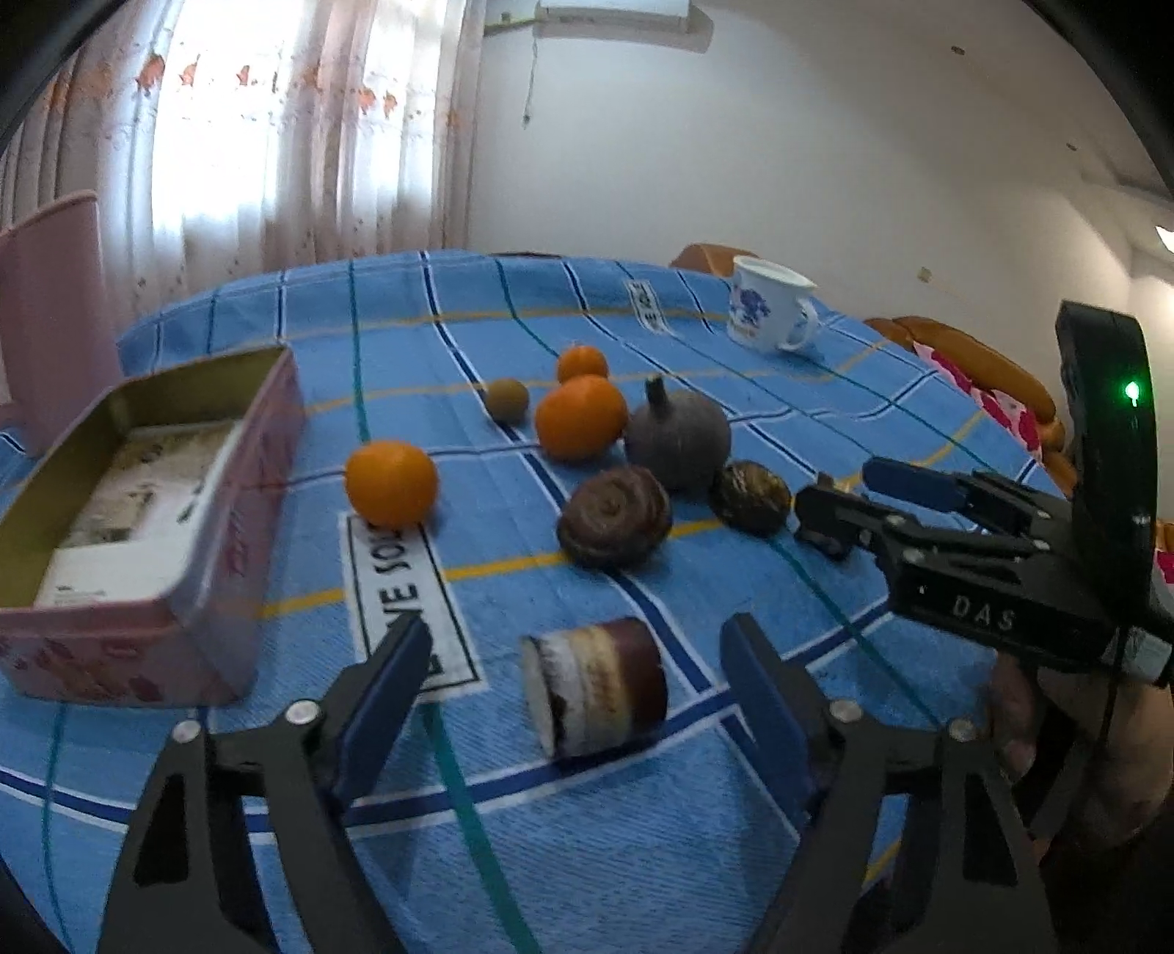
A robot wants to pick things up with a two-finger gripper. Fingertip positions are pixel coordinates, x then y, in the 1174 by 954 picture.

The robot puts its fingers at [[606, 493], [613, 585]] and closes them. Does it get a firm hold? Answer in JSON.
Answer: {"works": true}

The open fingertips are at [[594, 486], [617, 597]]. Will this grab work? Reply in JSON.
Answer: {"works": true}

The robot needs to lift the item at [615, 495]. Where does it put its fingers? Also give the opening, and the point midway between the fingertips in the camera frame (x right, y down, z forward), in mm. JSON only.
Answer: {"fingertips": [[511, 532], [697, 534]], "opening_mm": 74, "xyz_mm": [13, 12, 172]}

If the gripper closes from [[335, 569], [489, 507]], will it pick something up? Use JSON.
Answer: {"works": false, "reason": "misses"}

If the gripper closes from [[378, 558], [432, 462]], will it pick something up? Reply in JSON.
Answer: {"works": true}

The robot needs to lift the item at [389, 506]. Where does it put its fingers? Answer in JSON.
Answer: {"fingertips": [[323, 536], [470, 485]]}

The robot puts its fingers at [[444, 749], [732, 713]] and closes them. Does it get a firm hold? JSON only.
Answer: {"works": true}

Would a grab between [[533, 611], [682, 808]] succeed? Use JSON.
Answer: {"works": true}

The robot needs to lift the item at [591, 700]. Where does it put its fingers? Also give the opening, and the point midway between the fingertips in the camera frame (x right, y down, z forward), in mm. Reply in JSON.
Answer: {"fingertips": [[490, 721], [674, 681]], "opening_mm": 54, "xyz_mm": [4, 55, 114]}

